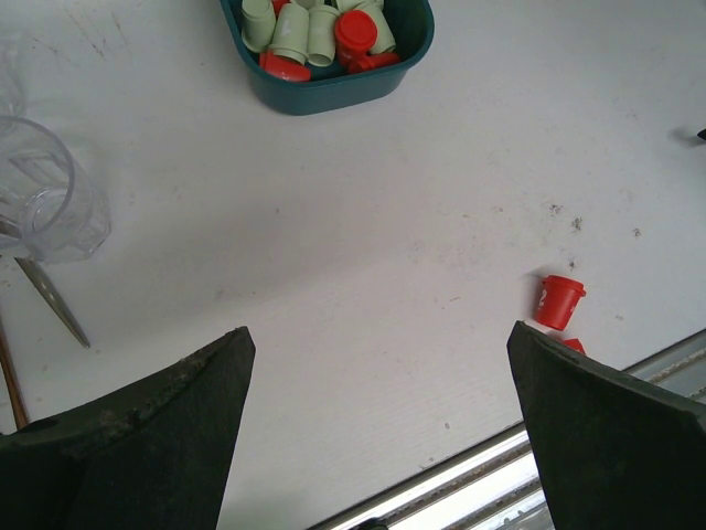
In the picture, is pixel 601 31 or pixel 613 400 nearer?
pixel 613 400

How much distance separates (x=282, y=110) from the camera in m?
0.377

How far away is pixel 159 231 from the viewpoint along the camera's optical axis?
1.147 feet

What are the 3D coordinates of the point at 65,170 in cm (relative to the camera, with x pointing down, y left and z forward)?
(-7.1, 21.2, 31.5)

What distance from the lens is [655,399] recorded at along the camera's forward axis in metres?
0.076

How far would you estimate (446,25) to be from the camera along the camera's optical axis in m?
0.435

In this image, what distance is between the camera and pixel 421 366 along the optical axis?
36.3 centimetres

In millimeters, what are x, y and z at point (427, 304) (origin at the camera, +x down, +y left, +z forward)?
(32, -63, 374)

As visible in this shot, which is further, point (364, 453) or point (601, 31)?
point (601, 31)

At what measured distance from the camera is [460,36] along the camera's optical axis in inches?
17.13

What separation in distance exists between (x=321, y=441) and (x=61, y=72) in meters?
0.374

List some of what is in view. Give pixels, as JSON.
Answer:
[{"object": "clear glass", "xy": [43, 209]}]

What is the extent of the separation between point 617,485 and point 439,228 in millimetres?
315

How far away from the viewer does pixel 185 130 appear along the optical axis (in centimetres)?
36.8

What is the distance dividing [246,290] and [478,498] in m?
0.253

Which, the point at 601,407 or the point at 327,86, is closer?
the point at 601,407

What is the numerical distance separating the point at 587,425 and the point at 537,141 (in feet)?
1.267

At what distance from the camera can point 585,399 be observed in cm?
9.7
